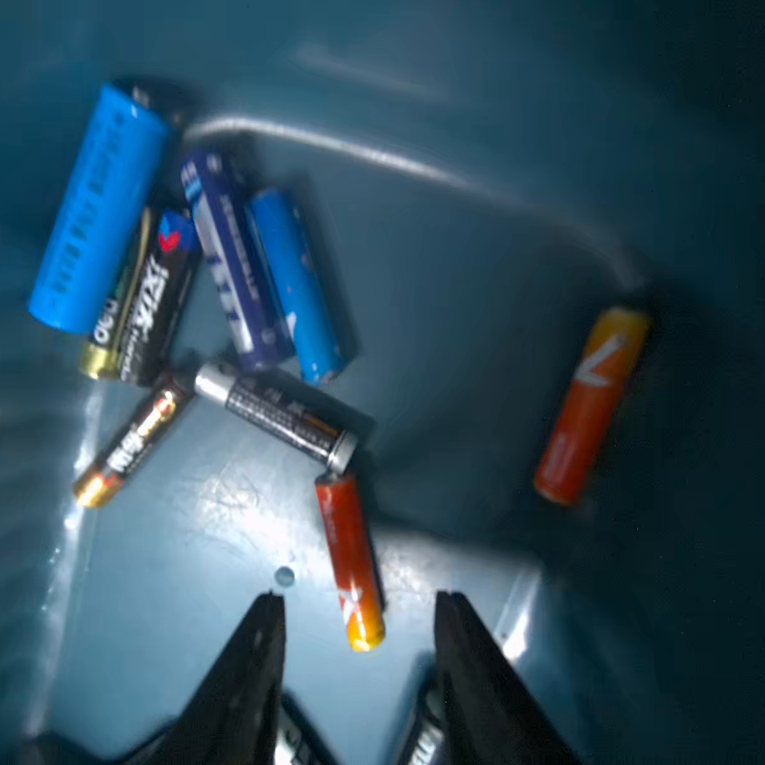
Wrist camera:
Input: Give the along-axis distance from the fingertip plane to the black-and-copper battery near column 164, row 405.
(A) 0.05 metres
(B) 0.03 metres
Output: B
Input: How much approach distance remains between the fingertips and the orange battery near column 618, row 336?
(A) 0.01 metres
(B) 0.03 metres
Output: B
Input: The black-and-copper battery near column 164, row 405, left of the hand or right of it?
(A) right
(B) left
Output: B
Input: How far is the orange battery near column 618, row 336 laterally from where the fingertips are?
(A) 0.06 metres right
(B) 0.06 metres left
Output: A
